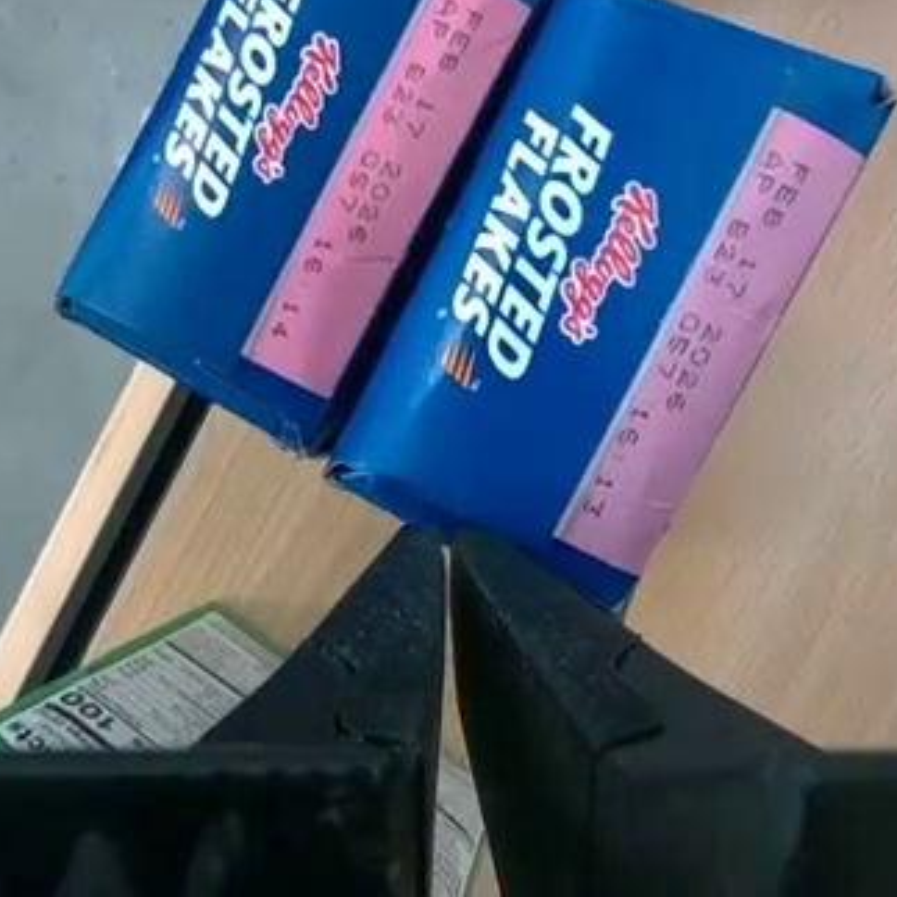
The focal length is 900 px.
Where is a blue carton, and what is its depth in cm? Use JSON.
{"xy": [678, 143], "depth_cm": 9.9}
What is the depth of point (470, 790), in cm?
22.6
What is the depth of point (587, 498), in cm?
10.1
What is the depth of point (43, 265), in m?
1.21
